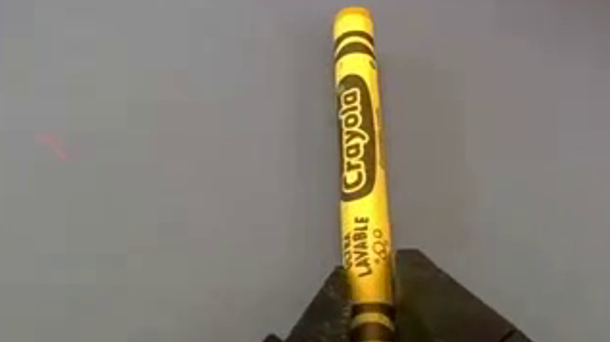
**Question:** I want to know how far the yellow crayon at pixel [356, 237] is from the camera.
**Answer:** 4.1 inches

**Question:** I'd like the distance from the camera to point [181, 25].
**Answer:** 5.9 inches

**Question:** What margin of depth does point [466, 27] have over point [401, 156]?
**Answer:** 1.0 inches

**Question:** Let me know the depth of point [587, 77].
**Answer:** 6.1 inches

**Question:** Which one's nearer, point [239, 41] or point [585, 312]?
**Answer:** point [585, 312]

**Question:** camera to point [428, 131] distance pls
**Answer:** 5.5 inches

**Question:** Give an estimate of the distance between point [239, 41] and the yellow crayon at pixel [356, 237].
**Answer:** 2.6 inches

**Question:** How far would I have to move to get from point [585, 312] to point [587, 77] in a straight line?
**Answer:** 2.5 inches

